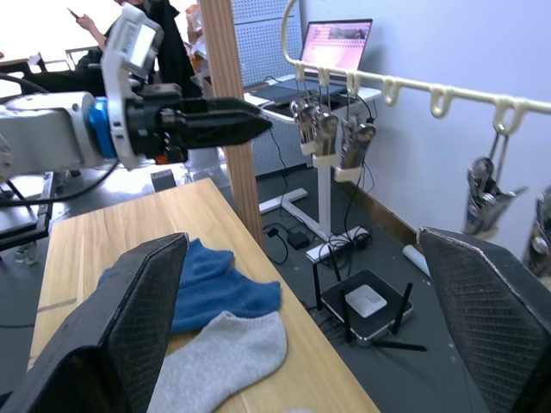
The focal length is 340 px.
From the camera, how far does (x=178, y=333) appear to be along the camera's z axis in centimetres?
38.0

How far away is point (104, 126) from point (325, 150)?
7.11 inches

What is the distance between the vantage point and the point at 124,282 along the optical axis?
71 mm

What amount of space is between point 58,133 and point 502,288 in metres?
0.298

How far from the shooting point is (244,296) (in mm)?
409

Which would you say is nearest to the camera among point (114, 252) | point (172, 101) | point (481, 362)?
point (481, 362)

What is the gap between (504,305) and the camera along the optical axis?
67 millimetres

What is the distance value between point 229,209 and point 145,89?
13.72 inches

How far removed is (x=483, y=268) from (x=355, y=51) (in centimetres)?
144.6

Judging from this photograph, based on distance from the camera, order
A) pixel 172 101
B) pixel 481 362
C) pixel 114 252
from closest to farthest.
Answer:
pixel 481 362, pixel 172 101, pixel 114 252

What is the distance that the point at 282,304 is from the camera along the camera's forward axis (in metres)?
0.407

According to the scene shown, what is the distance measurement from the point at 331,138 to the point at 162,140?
139 mm

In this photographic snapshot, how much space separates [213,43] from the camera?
1.625 ft

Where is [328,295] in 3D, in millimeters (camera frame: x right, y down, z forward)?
(182, 327, 1198)

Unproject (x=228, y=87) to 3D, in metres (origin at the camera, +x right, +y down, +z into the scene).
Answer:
(-0.078, -0.186, 0.538)

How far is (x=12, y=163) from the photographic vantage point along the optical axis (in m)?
0.253

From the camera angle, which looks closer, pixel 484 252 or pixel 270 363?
pixel 484 252

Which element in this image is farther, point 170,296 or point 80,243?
point 80,243

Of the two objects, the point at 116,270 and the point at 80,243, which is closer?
the point at 116,270

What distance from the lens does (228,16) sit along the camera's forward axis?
1.653 ft

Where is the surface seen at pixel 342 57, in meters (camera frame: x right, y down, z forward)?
(0.272, -0.615, 1.407)

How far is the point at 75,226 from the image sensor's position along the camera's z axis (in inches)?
24.01

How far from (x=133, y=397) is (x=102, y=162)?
262 millimetres
